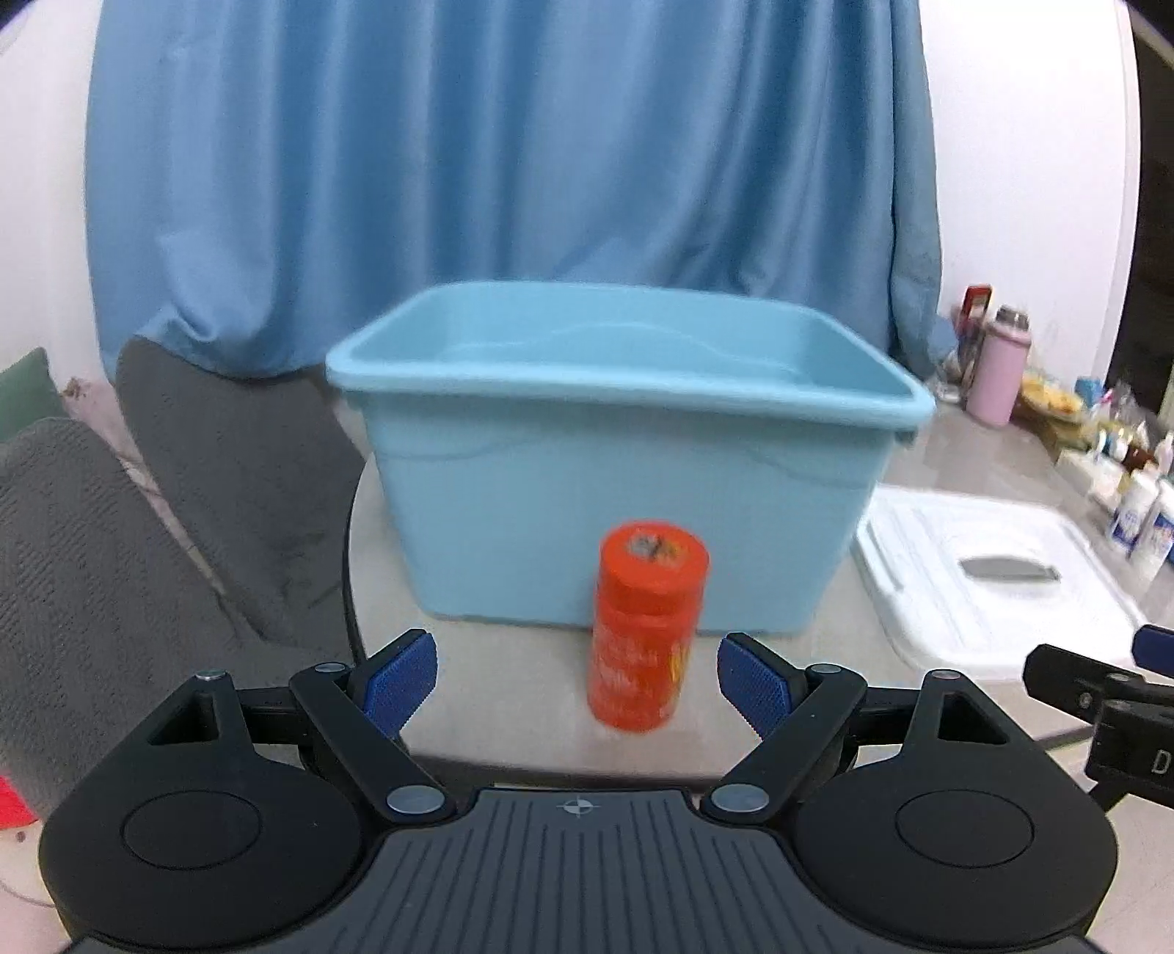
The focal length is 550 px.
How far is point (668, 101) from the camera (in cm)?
61.6
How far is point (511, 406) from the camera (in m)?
0.240
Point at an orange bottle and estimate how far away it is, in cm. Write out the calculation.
Pixel: (654, 568)
Edge pixels: (595, 621), (694, 631)
Apparent span = √((694 - 595)² + (631 - 621)²) = 100 px
Real span ≈ 4.5 cm
Distance = focal length × real span / apparent span = 550 × 4.5 / 100 = 24.8 cm
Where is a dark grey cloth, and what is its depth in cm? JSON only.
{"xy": [254, 465], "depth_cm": 73.2}
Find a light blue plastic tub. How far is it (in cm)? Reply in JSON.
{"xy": [532, 415], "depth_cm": 24.4}
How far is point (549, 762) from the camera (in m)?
0.260
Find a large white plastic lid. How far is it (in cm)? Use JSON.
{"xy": [939, 617], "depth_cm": 32.3}
